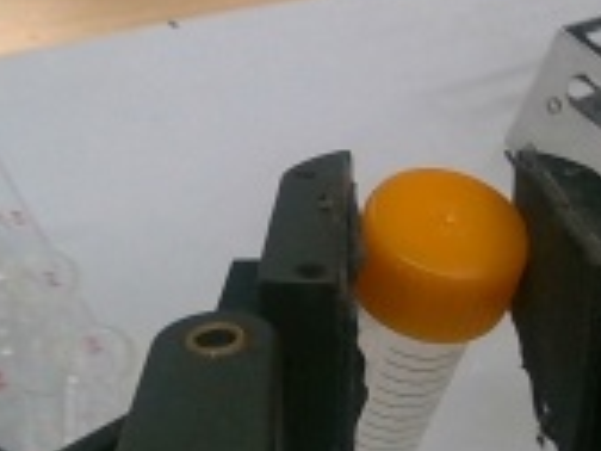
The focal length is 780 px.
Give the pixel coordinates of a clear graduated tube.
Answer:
(438, 252)

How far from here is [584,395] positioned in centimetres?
7.7

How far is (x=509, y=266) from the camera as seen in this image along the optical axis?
0.310ft

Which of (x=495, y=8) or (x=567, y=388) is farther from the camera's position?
(x=495, y=8)

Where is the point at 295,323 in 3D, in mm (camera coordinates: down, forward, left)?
(10, 78, 0)

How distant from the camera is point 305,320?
0.255 feet

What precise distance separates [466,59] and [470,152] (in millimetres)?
88

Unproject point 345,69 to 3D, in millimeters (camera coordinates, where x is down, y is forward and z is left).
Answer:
(-86, 429, -25)

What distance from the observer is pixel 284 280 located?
7.7 cm

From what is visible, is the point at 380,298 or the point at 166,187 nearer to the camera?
the point at 380,298

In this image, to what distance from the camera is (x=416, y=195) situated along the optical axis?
101mm

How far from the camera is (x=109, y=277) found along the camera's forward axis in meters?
0.304

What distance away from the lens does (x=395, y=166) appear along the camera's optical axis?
38.2cm

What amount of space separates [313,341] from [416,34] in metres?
0.418

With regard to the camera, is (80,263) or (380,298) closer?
(380,298)

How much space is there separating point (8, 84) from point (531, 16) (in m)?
0.335

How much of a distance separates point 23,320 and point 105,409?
1.34 inches

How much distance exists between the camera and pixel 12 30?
43.2 cm
